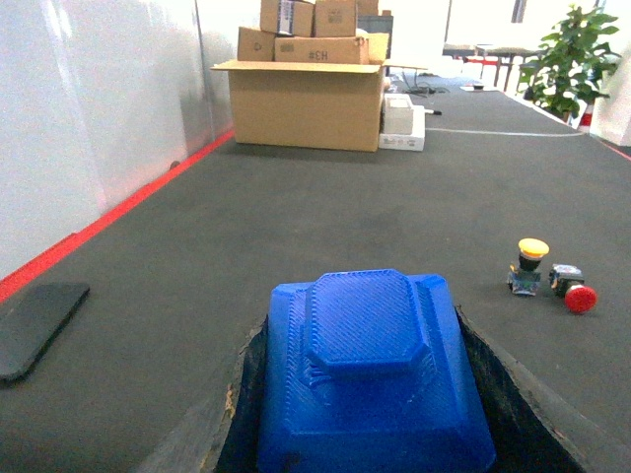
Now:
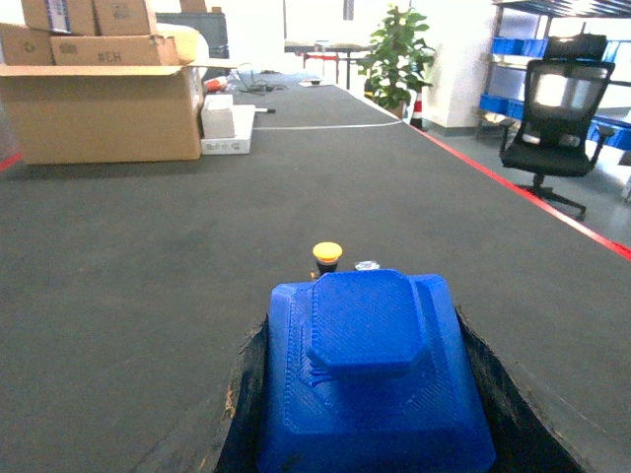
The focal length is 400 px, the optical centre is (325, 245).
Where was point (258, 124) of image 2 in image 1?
[428, 125]
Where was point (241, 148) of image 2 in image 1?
[415, 145]
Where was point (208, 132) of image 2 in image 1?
[387, 127]
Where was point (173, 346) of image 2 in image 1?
hidden
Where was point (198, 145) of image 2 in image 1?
[377, 138]
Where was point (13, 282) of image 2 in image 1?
[247, 232]
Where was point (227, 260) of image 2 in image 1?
[418, 243]
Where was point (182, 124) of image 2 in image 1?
[369, 118]
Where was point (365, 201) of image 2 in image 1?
[549, 209]
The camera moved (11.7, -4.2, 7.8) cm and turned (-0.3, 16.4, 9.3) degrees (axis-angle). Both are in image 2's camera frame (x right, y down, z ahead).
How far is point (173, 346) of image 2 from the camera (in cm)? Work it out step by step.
Match in image 1: hidden, so can't triangulate
Depth ≈ 47.6 cm
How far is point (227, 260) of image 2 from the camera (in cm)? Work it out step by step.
Match in image 1: (418, 243)
Lens distortion: small
Corrected for the turn = (418, 243) rotated by (0.3, -16.4, -9.3) degrees = (301, 236)
Shift in x = 301 - 227 = 74 px
Pixels from centre = 301 - 325 = -24 px
Depth = (focal length * move right - pixels from centre * move ahead) / shift = (400 * 11.7 - (-24) * 7.8) / 74 = (4680 - (-187.2)) / 74 = 4867.2 / 74 = 65.8 cm
